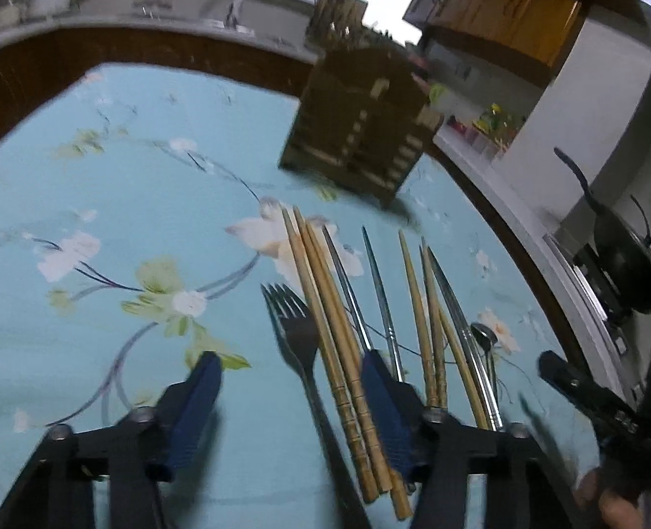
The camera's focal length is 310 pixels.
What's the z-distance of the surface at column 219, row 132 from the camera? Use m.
0.33
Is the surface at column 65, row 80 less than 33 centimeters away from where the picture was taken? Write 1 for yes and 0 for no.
0
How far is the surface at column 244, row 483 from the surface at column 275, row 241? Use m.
0.17
